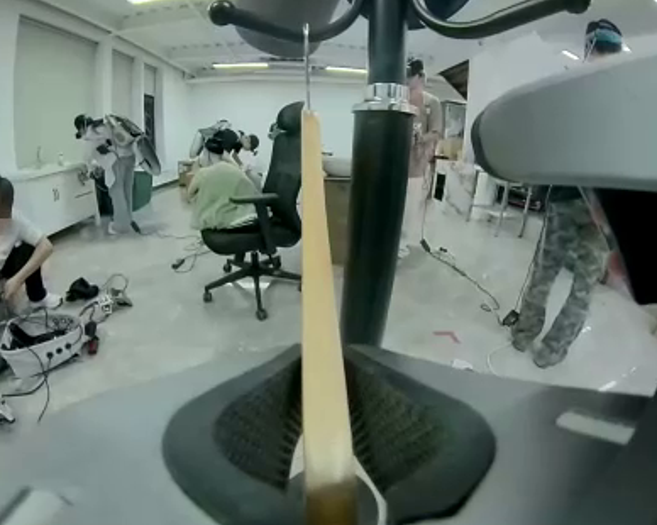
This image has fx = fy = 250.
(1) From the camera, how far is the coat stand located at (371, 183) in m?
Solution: about 0.2 m
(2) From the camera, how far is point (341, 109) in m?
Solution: about 4.2 m
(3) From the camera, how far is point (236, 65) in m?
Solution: about 4.0 m
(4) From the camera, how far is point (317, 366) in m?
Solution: about 0.1 m
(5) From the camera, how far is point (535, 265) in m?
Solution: about 1.1 m
